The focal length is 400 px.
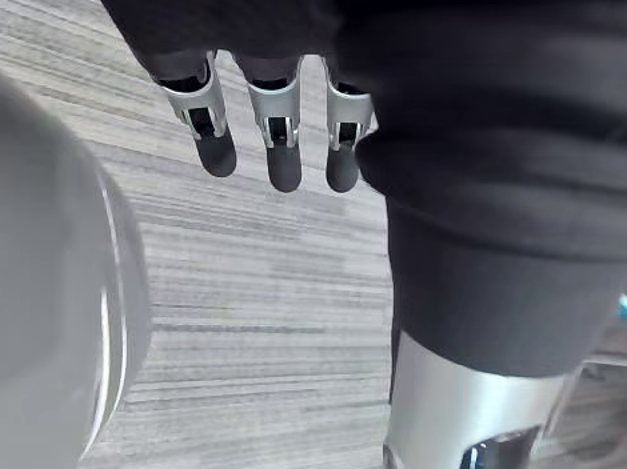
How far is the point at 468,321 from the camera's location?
0.220ft

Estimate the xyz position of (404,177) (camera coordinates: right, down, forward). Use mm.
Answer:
(15, -9, 63)

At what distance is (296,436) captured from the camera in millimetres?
663

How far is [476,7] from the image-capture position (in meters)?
0.048

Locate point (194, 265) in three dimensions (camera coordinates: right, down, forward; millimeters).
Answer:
(-170, 46, 606)

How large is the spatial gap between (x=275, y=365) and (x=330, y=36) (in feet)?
2.097

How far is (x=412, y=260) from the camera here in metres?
0.070

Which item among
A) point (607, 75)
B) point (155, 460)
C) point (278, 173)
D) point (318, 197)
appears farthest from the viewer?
point (318, 197)

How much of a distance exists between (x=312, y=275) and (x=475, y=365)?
0.632 m

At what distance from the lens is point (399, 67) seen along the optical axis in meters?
0.056

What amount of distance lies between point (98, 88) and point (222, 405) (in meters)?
0.467

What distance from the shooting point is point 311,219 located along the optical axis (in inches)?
27.83

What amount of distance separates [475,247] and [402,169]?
0.017 meters

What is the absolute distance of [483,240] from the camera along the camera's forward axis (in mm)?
58

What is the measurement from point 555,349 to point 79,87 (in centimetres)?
62.8

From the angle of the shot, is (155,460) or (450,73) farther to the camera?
(155,460)

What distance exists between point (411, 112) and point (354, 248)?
2.266ft

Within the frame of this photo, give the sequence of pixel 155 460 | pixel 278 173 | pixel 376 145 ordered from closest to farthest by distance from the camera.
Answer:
pixel 376 145 < pixel 278 173 < pixel 155 460

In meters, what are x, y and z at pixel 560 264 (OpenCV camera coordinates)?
(0.038, 0.005, 0.057)

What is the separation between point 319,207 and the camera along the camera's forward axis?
2.349 ft

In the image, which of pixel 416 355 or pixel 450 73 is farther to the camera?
pixel 416 355

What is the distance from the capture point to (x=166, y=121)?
60.3 centimetres

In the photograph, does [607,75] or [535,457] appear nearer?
[607,75]
